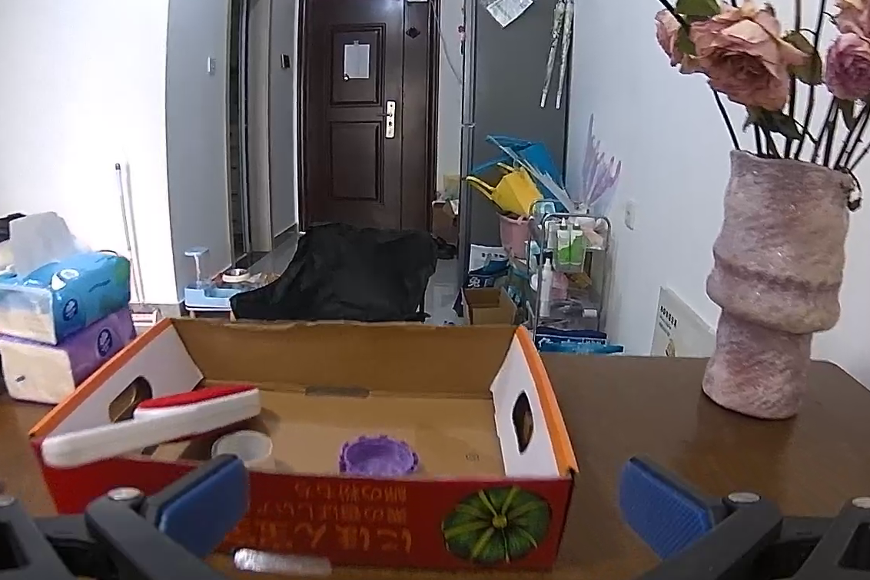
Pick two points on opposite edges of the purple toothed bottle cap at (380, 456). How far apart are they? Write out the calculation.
Physical size ≈ 5.4 cm
Edge pixels: (339, 456), (417, 456)
Apparent size = 417 − 339 = 78 px
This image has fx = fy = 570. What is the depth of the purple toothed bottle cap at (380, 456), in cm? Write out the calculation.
Depth = focal length × physical size ÷ apparent size = 570 × 5.4 ÷ 78 = 39.5 cm
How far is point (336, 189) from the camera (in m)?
4.712
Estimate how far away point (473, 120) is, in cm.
287.1
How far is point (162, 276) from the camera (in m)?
2.689
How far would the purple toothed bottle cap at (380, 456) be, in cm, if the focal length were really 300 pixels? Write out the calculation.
Depth = focal length × physical size ÷ apparent size = 300 × 5.4 ÷ 78 = 20.8 cm
